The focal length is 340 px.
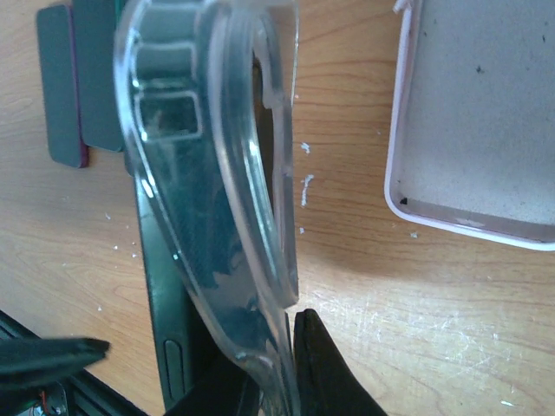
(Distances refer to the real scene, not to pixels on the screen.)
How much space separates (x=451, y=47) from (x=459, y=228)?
7.6 centimetres

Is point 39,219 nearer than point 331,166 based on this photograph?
No

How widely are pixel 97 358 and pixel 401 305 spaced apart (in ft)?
0.47

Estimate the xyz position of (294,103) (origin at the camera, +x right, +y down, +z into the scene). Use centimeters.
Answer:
(1.0, -5.8, 19.2)

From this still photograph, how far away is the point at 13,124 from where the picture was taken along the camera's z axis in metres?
0.43

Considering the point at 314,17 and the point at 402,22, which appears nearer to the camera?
the point at 402,22

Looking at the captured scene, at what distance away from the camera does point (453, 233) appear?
157 mm

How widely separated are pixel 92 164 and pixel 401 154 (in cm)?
29.3

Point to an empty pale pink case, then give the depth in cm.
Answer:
[473, 112], 13.8 cm

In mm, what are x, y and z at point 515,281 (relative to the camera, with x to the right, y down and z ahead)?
(103, 32, 145)

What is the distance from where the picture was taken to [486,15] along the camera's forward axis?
13.1cm

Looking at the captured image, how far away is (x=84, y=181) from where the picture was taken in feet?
1.13

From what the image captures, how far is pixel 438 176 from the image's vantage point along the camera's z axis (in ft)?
0.50

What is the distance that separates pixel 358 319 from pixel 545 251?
0.10m

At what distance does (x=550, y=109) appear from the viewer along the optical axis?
122mm

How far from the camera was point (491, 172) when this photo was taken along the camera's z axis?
0.14 m

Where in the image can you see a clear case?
(238, 164)

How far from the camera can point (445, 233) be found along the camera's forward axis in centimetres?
15.9
